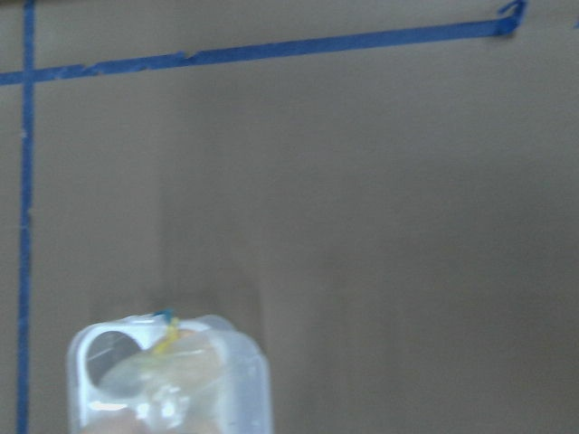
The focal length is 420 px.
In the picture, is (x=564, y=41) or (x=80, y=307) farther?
(x=80, y=307)

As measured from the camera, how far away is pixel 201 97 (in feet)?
0.97

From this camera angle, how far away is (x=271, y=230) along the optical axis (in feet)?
0.93

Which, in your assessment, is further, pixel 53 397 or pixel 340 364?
pixel 53 397

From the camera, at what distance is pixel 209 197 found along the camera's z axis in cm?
29.3

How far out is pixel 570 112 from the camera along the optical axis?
0.831 feet

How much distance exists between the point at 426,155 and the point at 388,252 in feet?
0.22

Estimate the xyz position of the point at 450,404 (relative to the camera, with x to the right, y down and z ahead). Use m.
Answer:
(0.102, 0.120, 0.263)

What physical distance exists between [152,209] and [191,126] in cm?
6.6

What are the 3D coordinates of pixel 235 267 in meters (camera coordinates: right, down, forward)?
(-0.037, 0.036, 0.288)

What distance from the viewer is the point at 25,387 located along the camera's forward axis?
32.2 centimetres

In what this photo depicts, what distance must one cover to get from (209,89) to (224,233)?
103 millimetres

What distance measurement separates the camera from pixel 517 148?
259mm

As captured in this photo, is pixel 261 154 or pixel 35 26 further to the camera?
pixel 35 26

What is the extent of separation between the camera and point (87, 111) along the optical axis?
0.31 m

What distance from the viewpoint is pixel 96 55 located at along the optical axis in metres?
0.32

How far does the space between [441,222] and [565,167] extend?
3.17 inches

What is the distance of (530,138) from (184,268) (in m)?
0.24

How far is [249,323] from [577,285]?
8.17 inches

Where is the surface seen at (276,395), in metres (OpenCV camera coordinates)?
(-0.009, 0.122, 0.283)

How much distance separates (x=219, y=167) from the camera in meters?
0.29
